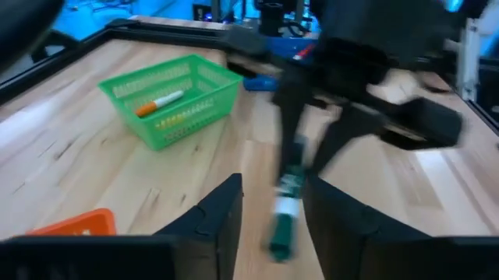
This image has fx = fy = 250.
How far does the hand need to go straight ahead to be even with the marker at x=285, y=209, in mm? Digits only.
41
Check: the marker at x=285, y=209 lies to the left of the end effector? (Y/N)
N
